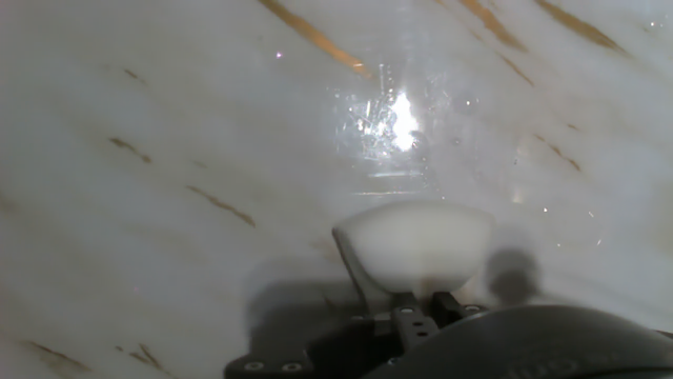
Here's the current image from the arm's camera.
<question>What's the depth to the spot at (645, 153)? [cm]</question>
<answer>23.4 cm</answer>
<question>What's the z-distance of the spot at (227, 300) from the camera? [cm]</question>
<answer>23.1 cm</answer>
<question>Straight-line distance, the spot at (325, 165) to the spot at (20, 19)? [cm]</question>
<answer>16.7 cm</answer>
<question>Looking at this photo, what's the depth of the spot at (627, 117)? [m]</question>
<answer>0.235 m</answer>
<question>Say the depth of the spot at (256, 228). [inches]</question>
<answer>9.1 in</answer>
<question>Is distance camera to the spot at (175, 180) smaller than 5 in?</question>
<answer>no</answer>
